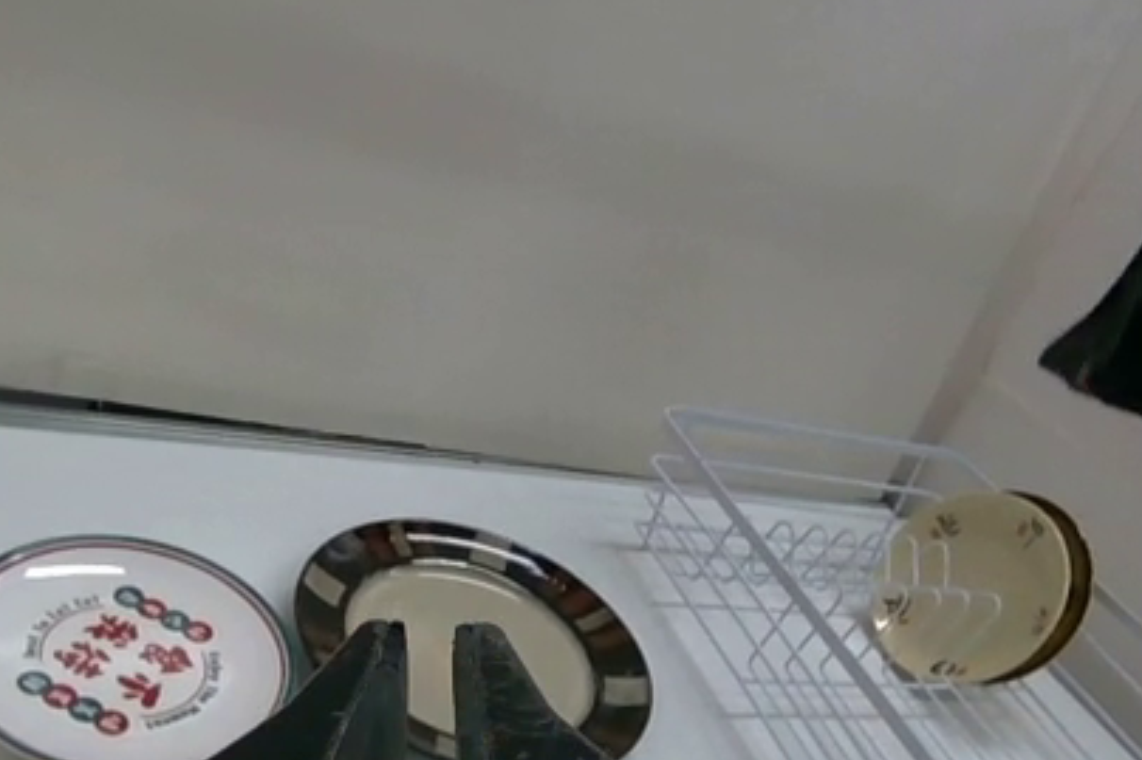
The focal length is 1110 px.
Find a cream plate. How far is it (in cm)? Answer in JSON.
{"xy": [973, 586], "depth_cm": 81.3}
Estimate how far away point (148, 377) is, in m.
0.784
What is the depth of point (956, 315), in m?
1.015
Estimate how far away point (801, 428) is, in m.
0.985
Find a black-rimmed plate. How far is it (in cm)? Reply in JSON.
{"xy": [433, 574], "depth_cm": 72.3}
